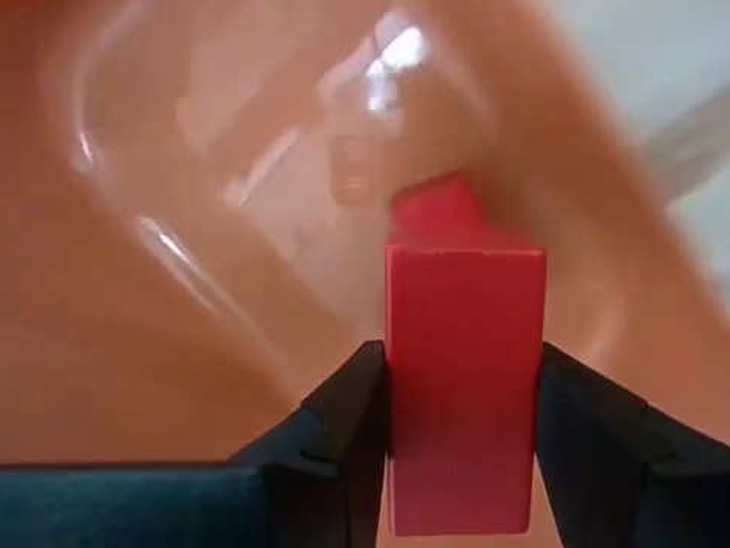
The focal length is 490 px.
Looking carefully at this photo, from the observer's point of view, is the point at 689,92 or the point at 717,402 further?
the point at 717,402

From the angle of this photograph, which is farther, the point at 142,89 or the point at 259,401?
the point at 259,401

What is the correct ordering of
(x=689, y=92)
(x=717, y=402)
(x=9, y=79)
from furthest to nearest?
(x=717, y=402) > (x=9, y=79) > (x=689, y=92)

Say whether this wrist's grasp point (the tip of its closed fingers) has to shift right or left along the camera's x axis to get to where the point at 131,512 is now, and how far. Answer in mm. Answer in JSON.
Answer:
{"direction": "left", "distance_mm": 38}

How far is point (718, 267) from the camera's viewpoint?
0.628 feet

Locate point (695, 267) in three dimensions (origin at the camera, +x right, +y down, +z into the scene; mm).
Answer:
(139, -3, 193)

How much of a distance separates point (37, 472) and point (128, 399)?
15.9cm

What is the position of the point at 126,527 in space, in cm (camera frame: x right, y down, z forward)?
(-1.7, 1.9, 3.8)

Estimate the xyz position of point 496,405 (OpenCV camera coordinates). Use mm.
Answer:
(24, 24, 87)

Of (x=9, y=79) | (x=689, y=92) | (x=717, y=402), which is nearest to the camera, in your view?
(x=689, y=92)

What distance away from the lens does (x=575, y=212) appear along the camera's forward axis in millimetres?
190

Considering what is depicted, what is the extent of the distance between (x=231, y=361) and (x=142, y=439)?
5.1 cm

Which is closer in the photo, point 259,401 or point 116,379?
point 116,379

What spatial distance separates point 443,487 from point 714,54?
6.98 inches

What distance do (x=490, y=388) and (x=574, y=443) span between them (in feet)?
0.06

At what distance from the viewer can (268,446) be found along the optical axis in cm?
6.3

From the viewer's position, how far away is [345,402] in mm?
74

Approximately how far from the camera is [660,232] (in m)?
0.19

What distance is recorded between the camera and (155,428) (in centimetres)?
18.3

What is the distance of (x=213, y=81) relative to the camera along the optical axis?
0.627 feet

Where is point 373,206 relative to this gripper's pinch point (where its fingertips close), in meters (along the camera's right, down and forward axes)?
(-0.017, -0.047, 0.093)

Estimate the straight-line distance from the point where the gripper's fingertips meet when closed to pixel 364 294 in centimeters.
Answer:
11.1

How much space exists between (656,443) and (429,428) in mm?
40

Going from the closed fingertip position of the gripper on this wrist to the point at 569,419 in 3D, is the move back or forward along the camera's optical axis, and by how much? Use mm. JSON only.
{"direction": "back", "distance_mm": 31}

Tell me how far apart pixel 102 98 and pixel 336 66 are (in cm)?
9.2

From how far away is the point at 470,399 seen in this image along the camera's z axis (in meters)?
0.09

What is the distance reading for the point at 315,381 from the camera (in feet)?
0.77
